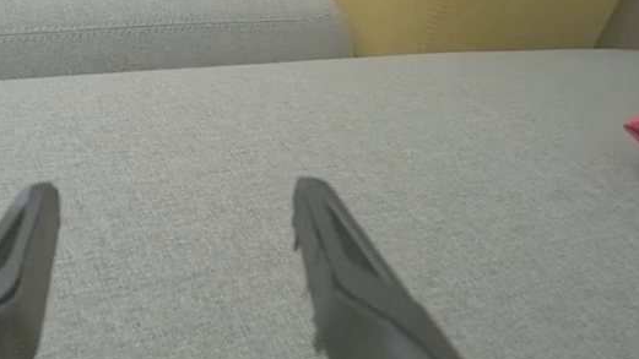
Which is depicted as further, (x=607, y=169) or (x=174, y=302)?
(x=607, y=169)

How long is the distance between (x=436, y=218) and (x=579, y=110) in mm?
204

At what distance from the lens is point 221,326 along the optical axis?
0.213 metres

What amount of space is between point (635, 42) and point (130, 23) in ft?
2.082

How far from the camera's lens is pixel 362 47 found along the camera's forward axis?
0.742m

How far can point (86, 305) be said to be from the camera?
0.666 ft

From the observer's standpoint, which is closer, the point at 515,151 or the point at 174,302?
the point at 174,302

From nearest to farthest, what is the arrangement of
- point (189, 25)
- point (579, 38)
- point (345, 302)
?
point (345, 302), point (189, 25), point (579, 38)

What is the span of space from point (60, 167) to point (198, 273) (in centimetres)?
9.1

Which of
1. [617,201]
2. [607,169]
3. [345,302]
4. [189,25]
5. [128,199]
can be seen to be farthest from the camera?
[189,25]

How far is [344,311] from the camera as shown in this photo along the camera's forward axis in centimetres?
8.4

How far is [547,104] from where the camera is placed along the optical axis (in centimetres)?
44.8

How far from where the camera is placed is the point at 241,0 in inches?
23.58

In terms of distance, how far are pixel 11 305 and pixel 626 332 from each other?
25.5cm

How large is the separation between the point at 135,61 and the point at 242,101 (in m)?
0.210

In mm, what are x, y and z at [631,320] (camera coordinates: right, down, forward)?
(122, 56, 276)

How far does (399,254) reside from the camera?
0.268m

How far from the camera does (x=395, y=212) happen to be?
11.49 inches

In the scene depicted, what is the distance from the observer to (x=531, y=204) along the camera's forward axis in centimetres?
32.7

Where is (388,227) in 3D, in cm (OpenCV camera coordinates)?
(2.9, 2.1, 28.1)

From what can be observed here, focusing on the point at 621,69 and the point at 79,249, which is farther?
the point at 621,69

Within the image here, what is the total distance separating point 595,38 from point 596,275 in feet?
2.043

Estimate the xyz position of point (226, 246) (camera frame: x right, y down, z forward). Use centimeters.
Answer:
(-3.8, 2.8, 24.6)
